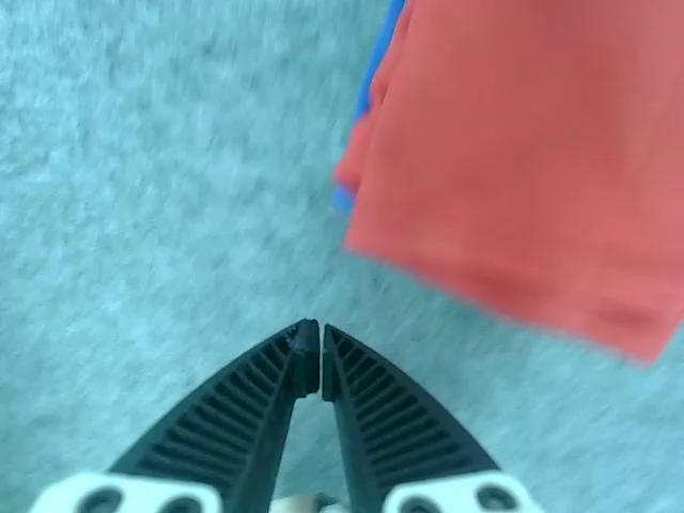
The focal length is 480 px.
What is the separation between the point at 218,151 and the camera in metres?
0.25

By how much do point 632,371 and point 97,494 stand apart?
0.938 feet

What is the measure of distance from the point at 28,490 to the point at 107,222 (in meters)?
0.17

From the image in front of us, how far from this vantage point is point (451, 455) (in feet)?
0.28

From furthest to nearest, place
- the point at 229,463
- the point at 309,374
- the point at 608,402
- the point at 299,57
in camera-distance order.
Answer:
the point at 608,402 → the point at 299,57 → the point at 309,374 → the point at 229,463

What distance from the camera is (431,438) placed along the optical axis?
90 mm

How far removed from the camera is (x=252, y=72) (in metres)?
0.25

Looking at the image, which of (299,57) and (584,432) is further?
(584,432)

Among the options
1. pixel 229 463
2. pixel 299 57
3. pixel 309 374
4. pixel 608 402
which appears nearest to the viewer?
pixel 229 463

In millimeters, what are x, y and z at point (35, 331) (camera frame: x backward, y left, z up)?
(-266, 174, -41)

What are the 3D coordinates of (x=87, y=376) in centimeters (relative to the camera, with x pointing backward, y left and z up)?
(-27.0, 14.8, -6.7)

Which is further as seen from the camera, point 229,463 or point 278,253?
point 278,253

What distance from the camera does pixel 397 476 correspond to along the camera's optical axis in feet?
0.27

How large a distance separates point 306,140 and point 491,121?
0.11m

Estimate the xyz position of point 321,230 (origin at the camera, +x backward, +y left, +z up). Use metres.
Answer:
(-0.260, 0.017, 0.014)

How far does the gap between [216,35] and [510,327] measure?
22.0cm

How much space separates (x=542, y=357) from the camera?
273 mm

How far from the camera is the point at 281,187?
0.26 metres

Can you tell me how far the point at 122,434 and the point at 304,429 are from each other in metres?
0.10

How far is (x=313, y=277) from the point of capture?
0.26 meters

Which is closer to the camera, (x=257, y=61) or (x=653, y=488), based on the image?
(x=257, y=61)

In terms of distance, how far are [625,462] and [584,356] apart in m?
0.07

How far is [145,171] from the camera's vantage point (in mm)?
254
